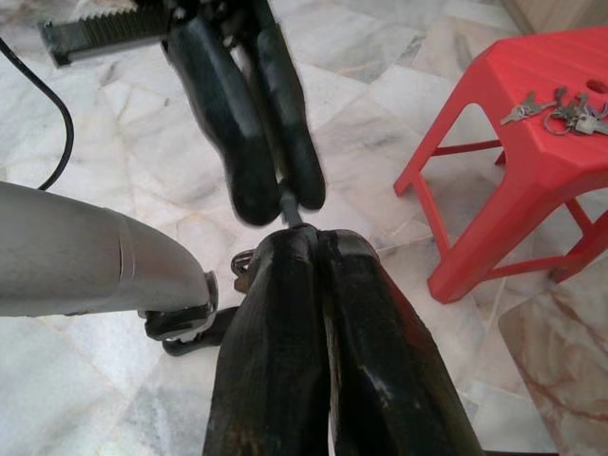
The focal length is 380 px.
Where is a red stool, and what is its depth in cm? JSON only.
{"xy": [552, 168], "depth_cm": 51.6}
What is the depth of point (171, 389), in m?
0.759
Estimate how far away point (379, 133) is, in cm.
107.4
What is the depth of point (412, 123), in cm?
108.5
